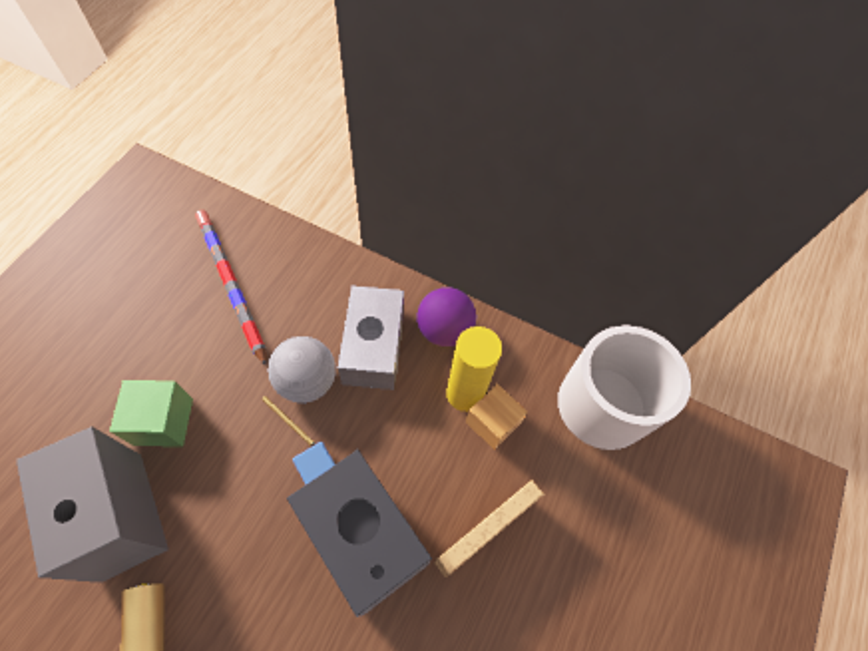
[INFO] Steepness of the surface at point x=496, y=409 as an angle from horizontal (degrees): 0
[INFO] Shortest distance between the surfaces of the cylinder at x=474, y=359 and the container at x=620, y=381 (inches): 1.9
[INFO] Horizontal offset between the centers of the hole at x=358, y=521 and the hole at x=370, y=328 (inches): 4.8
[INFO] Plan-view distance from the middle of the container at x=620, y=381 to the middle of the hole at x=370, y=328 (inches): 6.3
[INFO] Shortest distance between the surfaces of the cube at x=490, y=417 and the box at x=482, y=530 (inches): 1.1
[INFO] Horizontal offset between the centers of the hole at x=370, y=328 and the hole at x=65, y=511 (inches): 7.5
